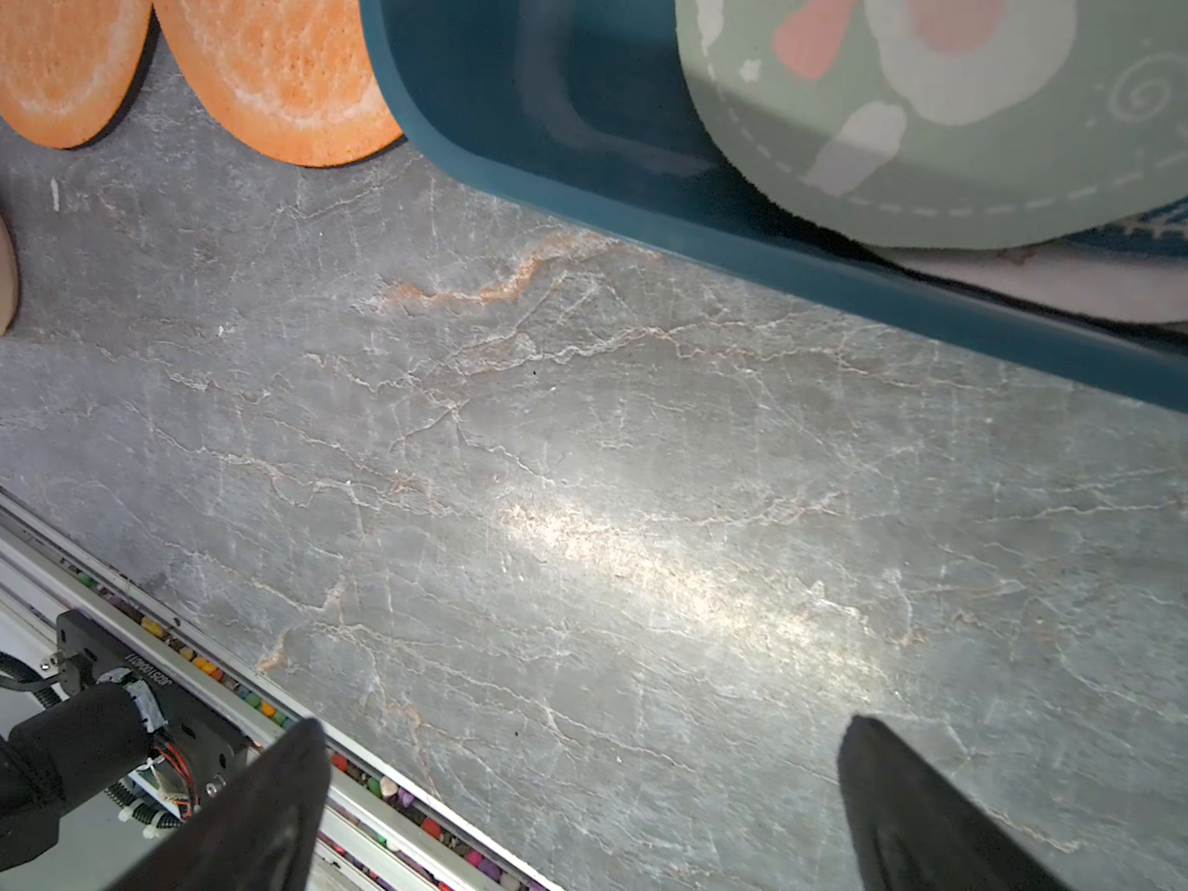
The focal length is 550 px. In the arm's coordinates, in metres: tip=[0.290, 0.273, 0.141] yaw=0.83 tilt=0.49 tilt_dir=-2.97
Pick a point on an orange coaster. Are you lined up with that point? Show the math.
Orange coaster: pixel (54, 19)
Spot straight below the gripper: (710, 530)
Gap right in the image ≈ -0.357 m
Gap up in the image ≈ 0.221 m
Image right, in the arm's axes = (cos(yaw), sin(yaw)) = (cos(0.83), sin(0.83)) = (0.675, 0.738)
Image up, in the arm's axes = (-sin(yaw), cos(yaw)) = (-0.738, 0.675)
Move = gap right × image right + gap up × image up = -0.357 × (0.675, 0.738) + 0.221 × (-0.738, 0.675) = (-0.404, -0.114) m
Goal = tip + move = (0.290, 0.273) + (-0.404, -0.114) = (-0.114, 0.159) m
Length of the move = √((-0.404)² + (-0.114)²) = 0.420 m
Lined up (within 0.02 m)? 0.420 ≥ 0.02, so no
